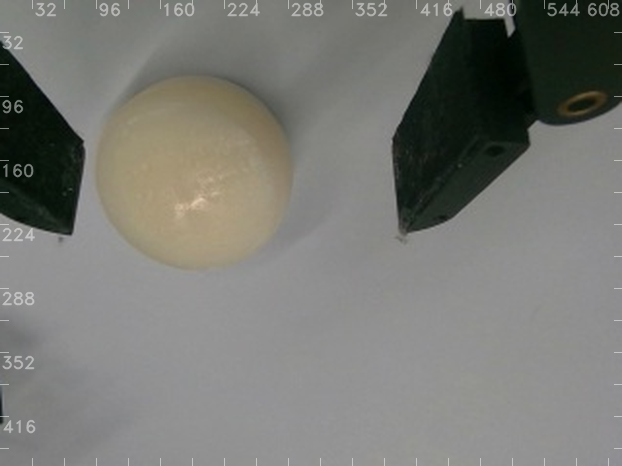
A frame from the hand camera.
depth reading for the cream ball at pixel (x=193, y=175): 13.1cm
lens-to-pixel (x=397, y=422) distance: 25.6cm
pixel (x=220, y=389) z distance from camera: 24.0cm
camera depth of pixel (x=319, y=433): 26.2cm
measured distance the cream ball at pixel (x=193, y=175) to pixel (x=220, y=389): 15.4cm
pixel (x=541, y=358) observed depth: 22.7cm
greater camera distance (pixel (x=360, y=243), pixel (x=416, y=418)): pixel (x=416, y=418)
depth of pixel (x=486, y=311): 20.9cm
